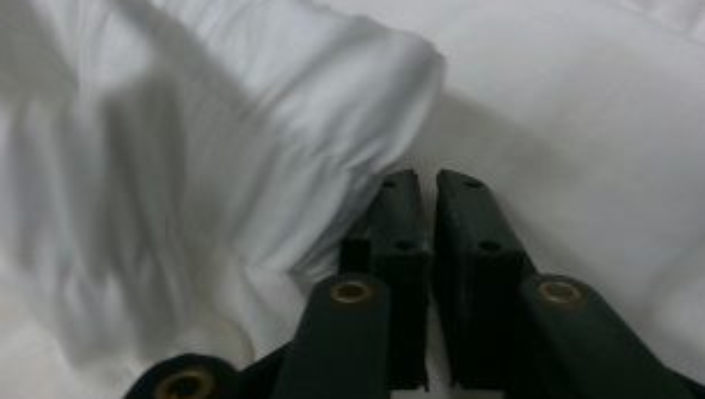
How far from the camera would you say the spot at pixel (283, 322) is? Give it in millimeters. 107 millimeters
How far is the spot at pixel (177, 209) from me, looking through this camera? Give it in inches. 5.4 inches
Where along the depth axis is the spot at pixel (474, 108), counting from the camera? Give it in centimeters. 14.3 centimeters
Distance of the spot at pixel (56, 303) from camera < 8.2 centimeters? no
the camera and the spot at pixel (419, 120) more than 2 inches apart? yes
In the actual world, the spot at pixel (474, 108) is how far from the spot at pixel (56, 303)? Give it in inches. 4.7 inches
